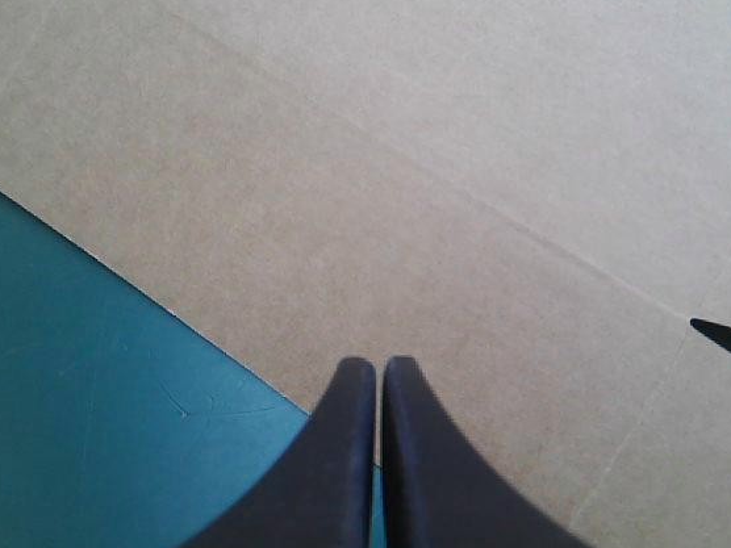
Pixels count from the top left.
What depth would a depth sensor at the camera report for pixel <468, 283>?
=> 256 mm
What depth would a depth sensor at the camera report for pixel <600, 146>?
=> 277 mm
What depth would a depth sensor at the camera report for pixel <115, 128>?
=> 278 mm
What depth would a depth sensor at the camera report for pixel <218, 476>?
=> 234 mm
What depth would a depth sensor at the camera report for pixel <558, 170>?
=> 273 mm
